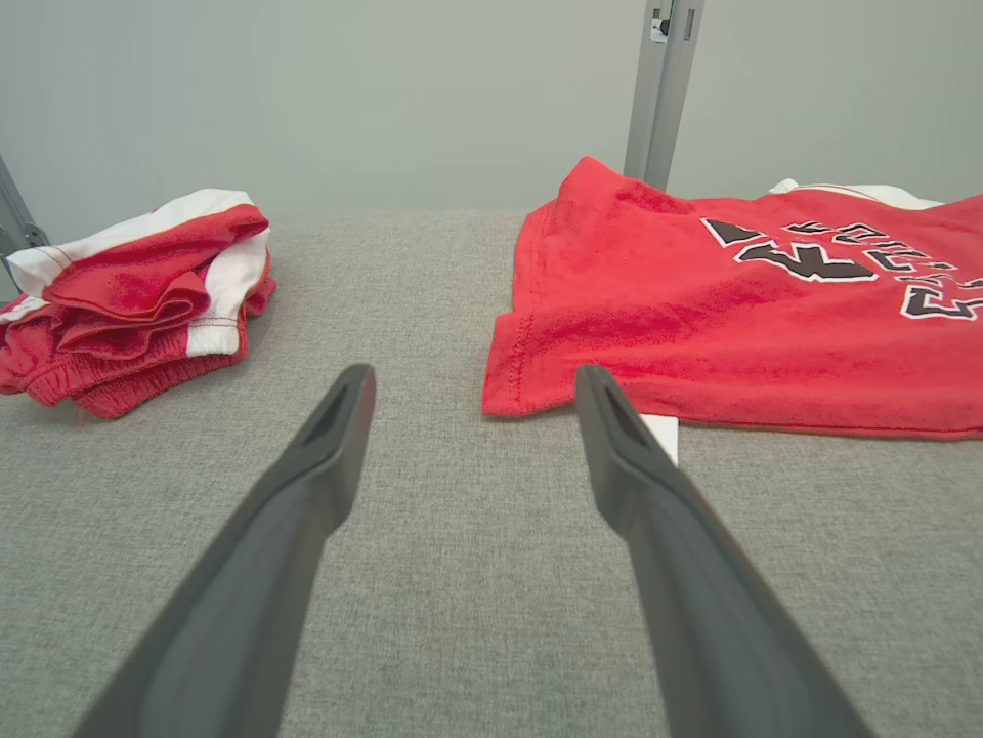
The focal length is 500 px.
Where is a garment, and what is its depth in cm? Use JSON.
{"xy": [125, 321], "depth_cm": 22.3}
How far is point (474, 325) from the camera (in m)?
0.29
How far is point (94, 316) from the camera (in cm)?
22.5
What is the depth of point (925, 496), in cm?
18.8
